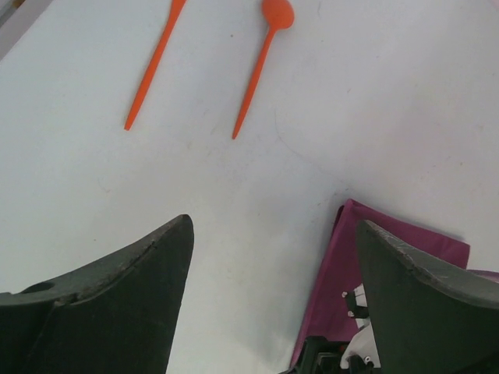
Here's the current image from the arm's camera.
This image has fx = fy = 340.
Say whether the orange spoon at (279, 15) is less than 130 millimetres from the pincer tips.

no

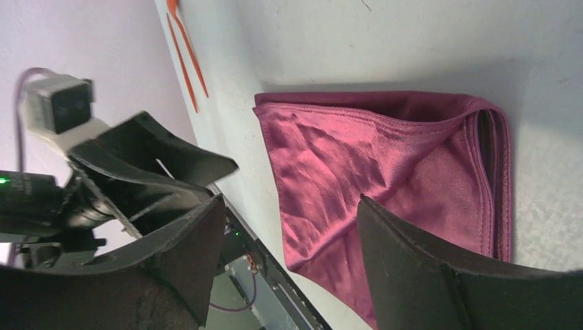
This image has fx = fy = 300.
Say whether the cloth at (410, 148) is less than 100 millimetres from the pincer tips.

yes

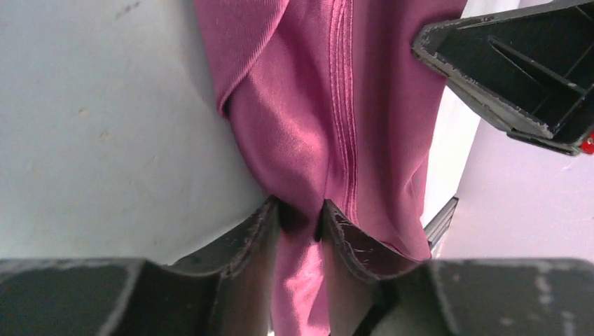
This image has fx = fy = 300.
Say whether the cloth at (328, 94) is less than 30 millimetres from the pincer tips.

no

